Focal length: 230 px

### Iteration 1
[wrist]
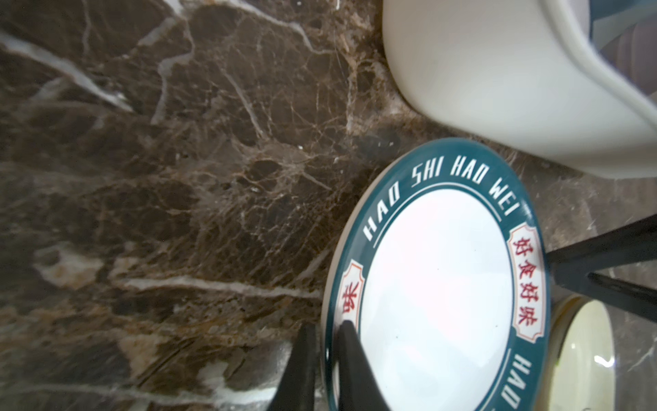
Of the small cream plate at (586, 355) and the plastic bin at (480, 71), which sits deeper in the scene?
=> Looking at the small cream plate at (586, 355) and the plastic bin at (480, 71), the one further back is the small cream plate.
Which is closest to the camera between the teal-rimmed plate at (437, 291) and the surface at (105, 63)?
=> Of the teal-rimmed plate at (437, 291) and the surface at (105, 63), the one in front from the camera's view is the surface at (105, 63).
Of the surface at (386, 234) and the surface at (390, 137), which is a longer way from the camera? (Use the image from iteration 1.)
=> In terms of distance to the camera, between the surface at (386, 234) and the surface at (390, 137) the larger belongs to the surface at (390, 137).
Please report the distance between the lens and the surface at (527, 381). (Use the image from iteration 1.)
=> The estimated depth of the surface at (527, 381) from the camera is 5.9 inches.

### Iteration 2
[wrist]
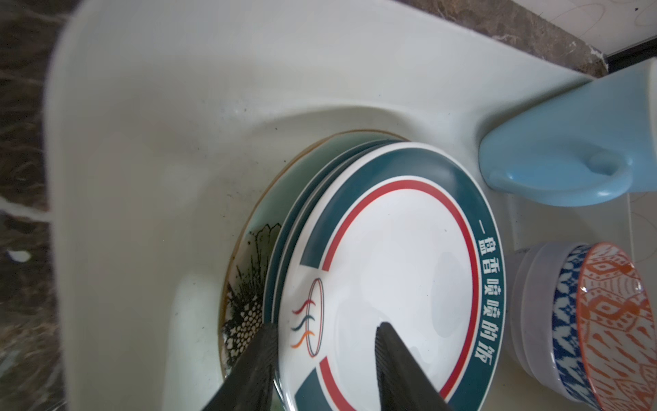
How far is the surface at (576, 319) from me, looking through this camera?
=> The surface at (576, 319) is at a depth of 5.9 inches.
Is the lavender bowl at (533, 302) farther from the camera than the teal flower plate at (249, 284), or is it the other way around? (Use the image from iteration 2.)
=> Ranking the lavender bowl at (533, 302) and the teal flower plate at (249, 284) by depth, the farther comes out as the lavender bowl.
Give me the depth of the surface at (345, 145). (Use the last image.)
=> The surface at (345, 145) is at a depth of 5.2 inches.
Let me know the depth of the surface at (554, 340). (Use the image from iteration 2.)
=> The camera is separated from the surface at (554, 340) by 6.3 inches.
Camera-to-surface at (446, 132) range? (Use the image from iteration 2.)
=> The camera sees the surface at (446, 132) at a depth of 8.3 inches.
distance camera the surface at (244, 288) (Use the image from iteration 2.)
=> The surface at (244, 288) sits 4.5 inches from the camera.
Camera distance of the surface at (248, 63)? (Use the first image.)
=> The image puts the surface at (248, 63) at a depth of 4.2 inches.
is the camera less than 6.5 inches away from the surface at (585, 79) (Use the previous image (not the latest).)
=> yes
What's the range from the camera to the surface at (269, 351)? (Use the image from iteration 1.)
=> The range from the camera to the surface at (269, 351) is 4.1 inches.
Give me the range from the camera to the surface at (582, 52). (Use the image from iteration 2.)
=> The surface at (582, 52) appears at a camera distance of 14.6 inches.
